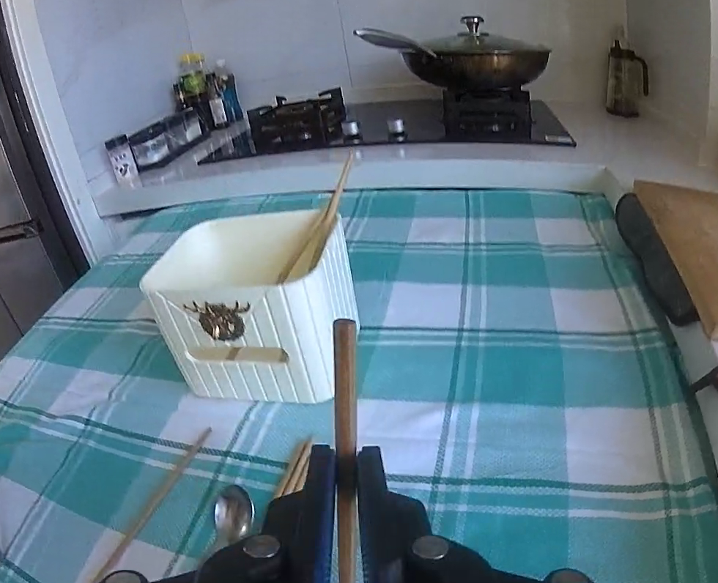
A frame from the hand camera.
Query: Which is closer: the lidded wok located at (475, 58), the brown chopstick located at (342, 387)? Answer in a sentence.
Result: From the camera's viewpoint, the closer of the lidded wok located at (475, 58) and the brown chopstick located at (342, 387) is the brown chopstick.
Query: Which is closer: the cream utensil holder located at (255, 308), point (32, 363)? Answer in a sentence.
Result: From the camera's viewpoint, the closer of the cream utensil holder located at (255, 308) and point (32, 363) is the cream utensil holder located at (255, 308).
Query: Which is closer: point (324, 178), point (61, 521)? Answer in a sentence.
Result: From the camera's viewpoint, the closer of point (324, 178) and point (61, 521) is point (61, 521).
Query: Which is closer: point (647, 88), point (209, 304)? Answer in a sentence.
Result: From the camera's viewpoint, the closer of point (647, 88) and point (209, 304) is point (209, 304).
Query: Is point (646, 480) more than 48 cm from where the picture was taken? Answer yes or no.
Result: no
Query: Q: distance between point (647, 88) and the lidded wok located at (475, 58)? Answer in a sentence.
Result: As the crow flies, point (647, 88) to the lidded wok located at (475, 58) is 48.4 cm.
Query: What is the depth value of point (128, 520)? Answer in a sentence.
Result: Relative to the camera, point (128, 520) sits at a depth of 29.4 cm.
